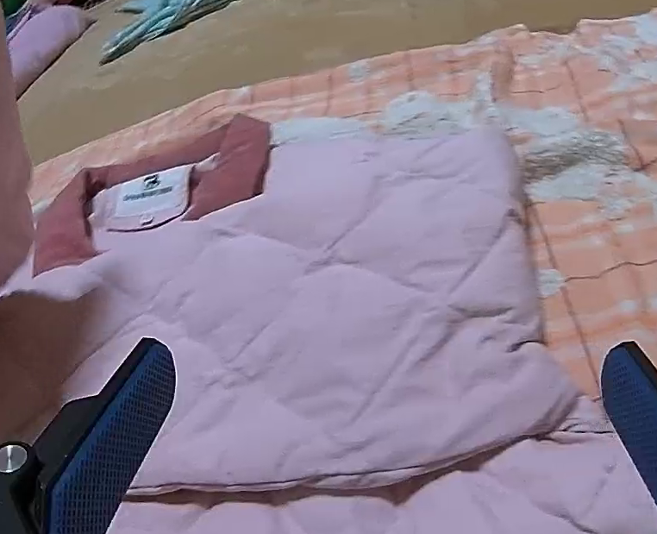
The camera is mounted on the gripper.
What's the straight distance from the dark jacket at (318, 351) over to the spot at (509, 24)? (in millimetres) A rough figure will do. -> I can't see the dark jacket here.
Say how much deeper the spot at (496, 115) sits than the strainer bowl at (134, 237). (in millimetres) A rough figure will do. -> The camera can't see the strainer bowl from here.
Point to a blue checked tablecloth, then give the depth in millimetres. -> This photo doesn't show any blue checked tablecloth.
